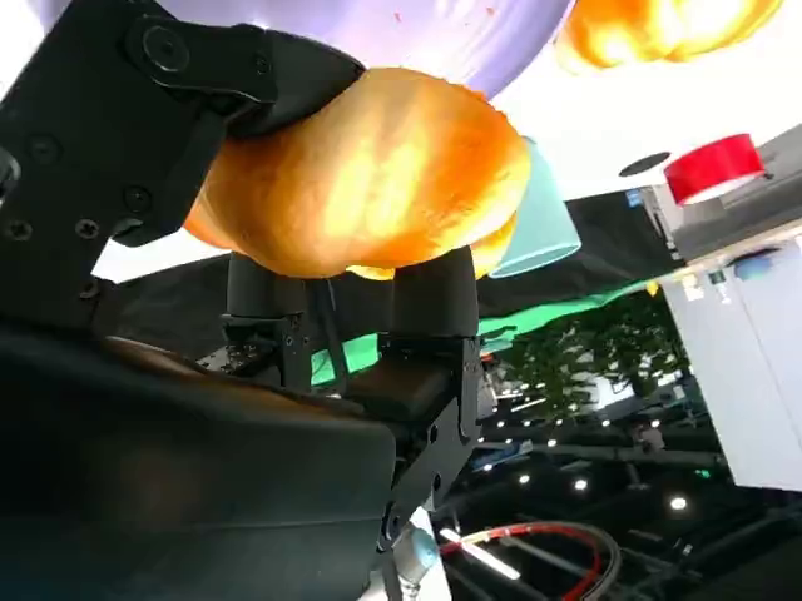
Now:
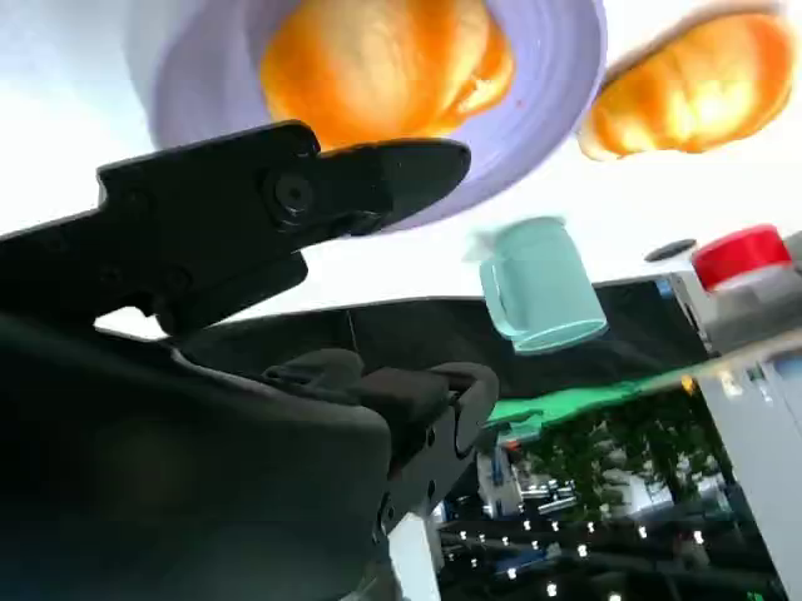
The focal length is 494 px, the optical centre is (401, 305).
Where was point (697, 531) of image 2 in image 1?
[655, 421]
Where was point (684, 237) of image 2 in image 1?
[659, 150]
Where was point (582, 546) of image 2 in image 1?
[552, 441]
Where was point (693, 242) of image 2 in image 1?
[667, 155]
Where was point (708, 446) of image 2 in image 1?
[669, 345]
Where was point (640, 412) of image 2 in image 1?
[608, 318]
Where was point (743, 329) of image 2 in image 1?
[708, 234]
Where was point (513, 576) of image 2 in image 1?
[489, 470]
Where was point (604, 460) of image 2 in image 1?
[573, 364]
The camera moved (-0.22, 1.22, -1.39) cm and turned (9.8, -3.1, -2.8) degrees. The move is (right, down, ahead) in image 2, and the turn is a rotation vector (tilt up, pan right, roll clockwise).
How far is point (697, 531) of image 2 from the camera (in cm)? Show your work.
Match in image 1: (655, 421)
Lens distortion: small
With the camera's turn undone = (655, 421) rotated by (-9.8, 3.1, 2.8) degrees = (698, 535)
Shift in y = 535 − 531 = 4 px, too small to triangulate
Depth ≈ 416.9 cm
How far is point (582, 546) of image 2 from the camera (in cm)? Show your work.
Match in image 1: (552, 441)
Lens distortion: small
With the camera's turn undone = (552, 441) rotated by (-9.8, 3.1, 2.8) degrees = (584, 550)
Shift in y = 550 − 546 = 4 px, too small to triangulate
Depth ≈ 464.3 cm
